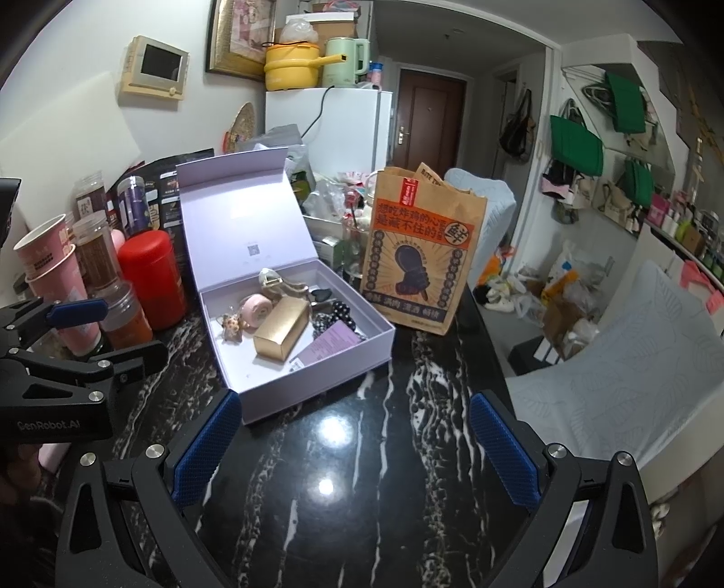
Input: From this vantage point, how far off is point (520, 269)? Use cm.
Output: 190.1 cm.
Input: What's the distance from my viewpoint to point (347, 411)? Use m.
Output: It's roughly 0.323 m from the lens.
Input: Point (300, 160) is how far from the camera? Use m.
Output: The depth is 0.635 m.
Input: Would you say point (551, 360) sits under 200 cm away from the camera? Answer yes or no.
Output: Yes
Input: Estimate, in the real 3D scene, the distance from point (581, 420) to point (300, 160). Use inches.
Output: ~40.2 in
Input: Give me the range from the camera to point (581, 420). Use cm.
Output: 52.2 cm.
